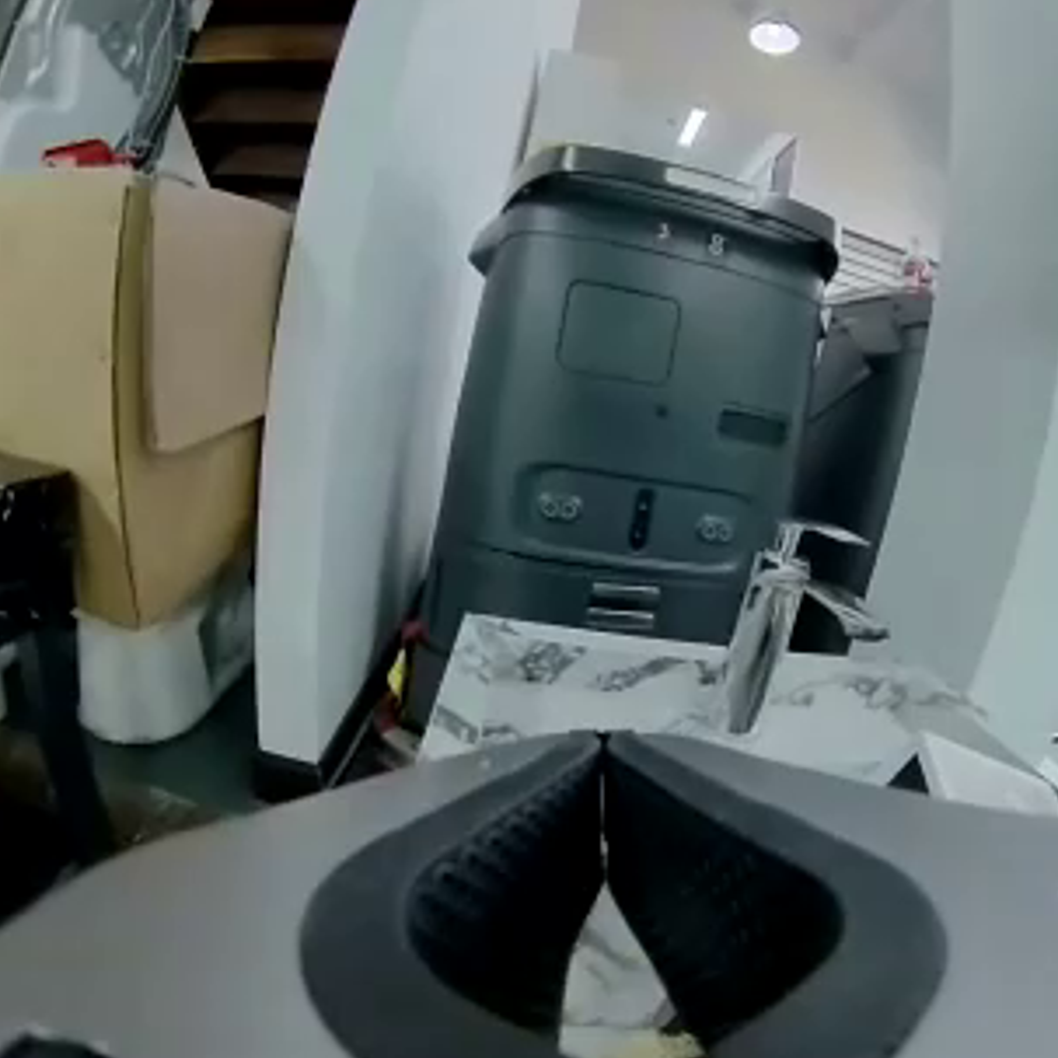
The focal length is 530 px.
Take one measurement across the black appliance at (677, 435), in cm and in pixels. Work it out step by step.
Real span ≈ 51.0 cm
Edges: (458, 405), (797, 452)
Span in the image = √((797 - 458)² + (452 - 405)²) = 342 px
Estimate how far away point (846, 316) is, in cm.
104.4
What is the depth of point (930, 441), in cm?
63.7
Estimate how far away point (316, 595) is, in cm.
63.8
